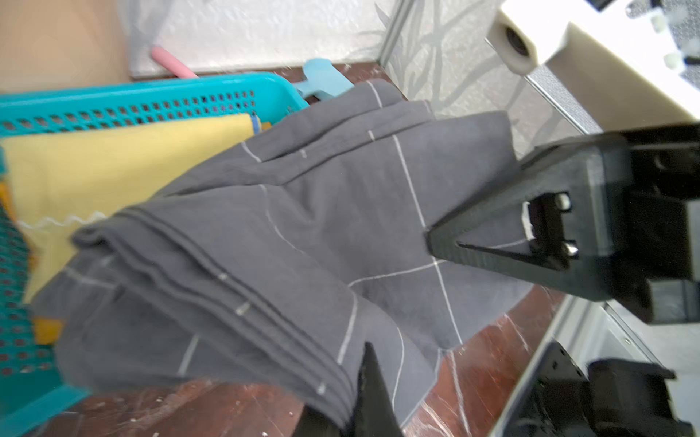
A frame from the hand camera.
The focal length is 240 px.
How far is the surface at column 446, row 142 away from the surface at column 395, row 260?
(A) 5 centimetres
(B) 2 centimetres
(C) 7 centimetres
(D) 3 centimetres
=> C
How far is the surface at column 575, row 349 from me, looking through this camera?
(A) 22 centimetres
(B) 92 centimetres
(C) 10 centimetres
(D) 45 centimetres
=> D
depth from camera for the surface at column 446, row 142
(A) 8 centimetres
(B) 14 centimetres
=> B
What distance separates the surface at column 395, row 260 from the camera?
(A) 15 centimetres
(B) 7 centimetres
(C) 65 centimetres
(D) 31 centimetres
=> A
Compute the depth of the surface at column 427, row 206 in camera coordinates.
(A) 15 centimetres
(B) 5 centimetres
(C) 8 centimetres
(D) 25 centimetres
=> A
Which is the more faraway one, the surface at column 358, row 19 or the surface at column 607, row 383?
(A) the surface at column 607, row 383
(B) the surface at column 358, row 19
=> B
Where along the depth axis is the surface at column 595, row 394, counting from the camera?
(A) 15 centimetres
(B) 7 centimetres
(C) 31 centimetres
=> C
